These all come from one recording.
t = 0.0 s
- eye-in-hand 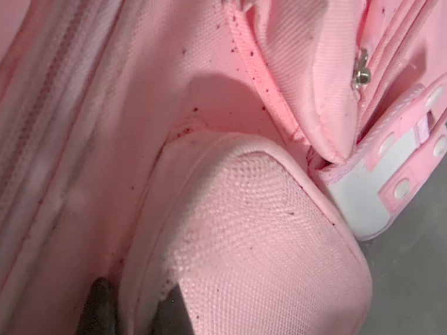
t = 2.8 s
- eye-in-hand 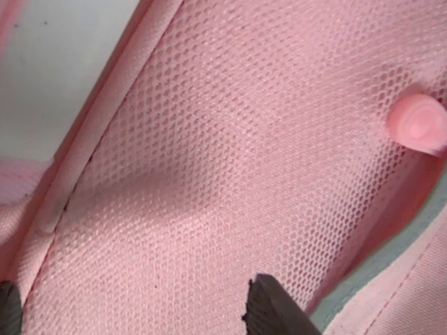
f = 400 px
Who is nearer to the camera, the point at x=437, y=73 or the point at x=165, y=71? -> The point at x=165, y=71
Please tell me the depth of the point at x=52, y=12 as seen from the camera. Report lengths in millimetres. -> ~69 millimetres
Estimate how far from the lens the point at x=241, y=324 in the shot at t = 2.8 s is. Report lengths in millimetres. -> ~135 millimetres
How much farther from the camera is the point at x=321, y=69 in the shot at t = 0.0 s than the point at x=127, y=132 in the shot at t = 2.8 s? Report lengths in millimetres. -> 39 millimetres
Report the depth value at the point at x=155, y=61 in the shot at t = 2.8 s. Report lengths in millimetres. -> ~86 millimetres
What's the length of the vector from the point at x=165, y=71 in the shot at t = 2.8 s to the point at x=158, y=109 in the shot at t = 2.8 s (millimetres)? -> ~9 millimetres
